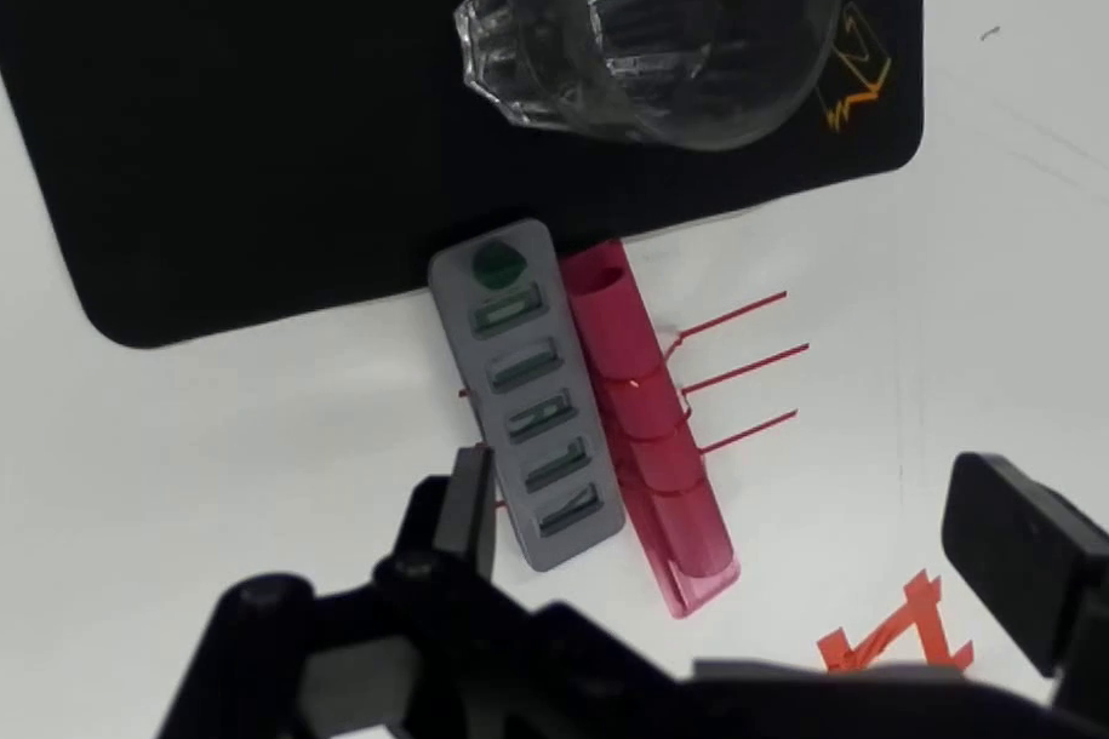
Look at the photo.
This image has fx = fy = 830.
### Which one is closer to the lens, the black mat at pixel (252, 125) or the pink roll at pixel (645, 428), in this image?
the black mat

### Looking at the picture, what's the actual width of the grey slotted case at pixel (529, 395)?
around 0.050 m

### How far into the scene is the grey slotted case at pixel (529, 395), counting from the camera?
around 0.337 m

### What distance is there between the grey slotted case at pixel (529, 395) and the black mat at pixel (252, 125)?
around 0.142 m

